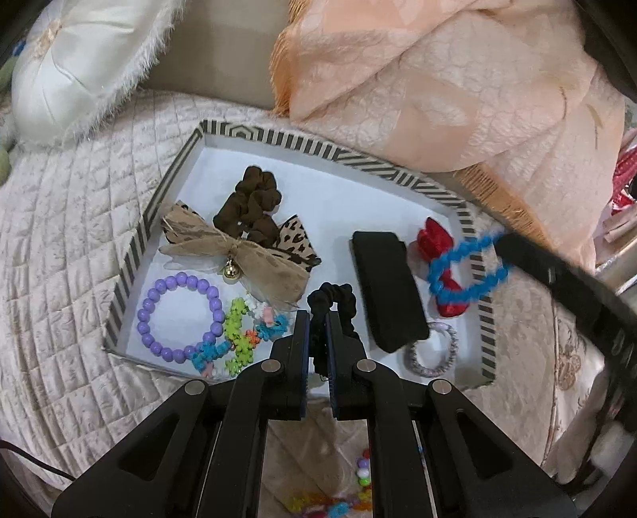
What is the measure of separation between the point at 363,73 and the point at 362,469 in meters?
0.393

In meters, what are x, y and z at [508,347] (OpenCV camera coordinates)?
(0.266, 0.119, 0.245)

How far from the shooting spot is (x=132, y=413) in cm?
11.4

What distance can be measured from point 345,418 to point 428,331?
0.492ft

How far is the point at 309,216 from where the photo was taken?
0.228m

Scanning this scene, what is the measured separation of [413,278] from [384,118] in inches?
8.31

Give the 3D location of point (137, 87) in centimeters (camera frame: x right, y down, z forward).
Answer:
(-31.6, -30.9, 26.5)

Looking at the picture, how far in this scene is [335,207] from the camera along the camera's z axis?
24.2 centimetres

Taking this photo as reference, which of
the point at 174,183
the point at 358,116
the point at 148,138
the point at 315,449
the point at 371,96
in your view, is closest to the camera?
the point at 315,449

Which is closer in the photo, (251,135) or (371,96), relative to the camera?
(251,135)

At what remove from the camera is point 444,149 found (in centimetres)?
26.9

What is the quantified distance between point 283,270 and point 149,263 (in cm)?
10.8

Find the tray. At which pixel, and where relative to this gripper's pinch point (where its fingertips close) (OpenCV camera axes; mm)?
(171, 191), offset (-124, -94, 50)

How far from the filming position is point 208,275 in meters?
0.176

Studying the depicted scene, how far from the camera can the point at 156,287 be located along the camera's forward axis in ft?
0.506

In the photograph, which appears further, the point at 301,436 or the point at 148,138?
the point at 148,138

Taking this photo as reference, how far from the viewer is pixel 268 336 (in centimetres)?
16.8

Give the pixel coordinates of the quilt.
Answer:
(72, 247)

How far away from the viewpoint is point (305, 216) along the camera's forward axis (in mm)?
226
